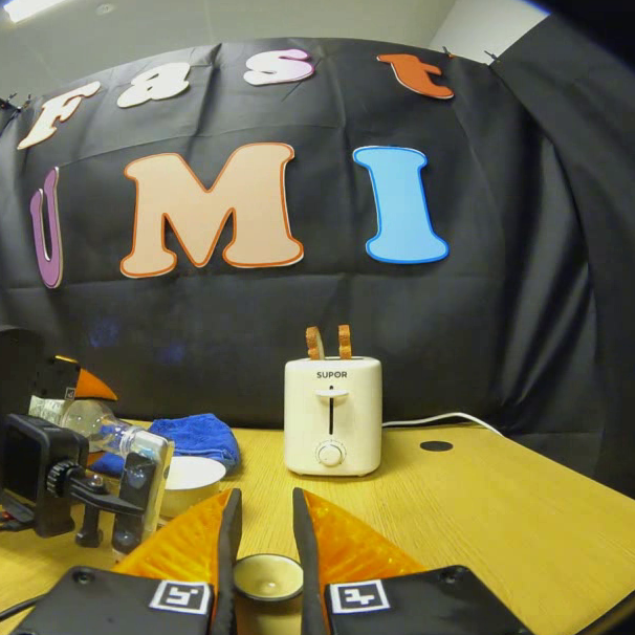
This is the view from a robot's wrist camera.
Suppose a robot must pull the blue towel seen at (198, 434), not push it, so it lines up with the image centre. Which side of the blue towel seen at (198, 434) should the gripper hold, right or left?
Right

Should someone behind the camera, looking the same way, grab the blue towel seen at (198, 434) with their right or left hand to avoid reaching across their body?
Left

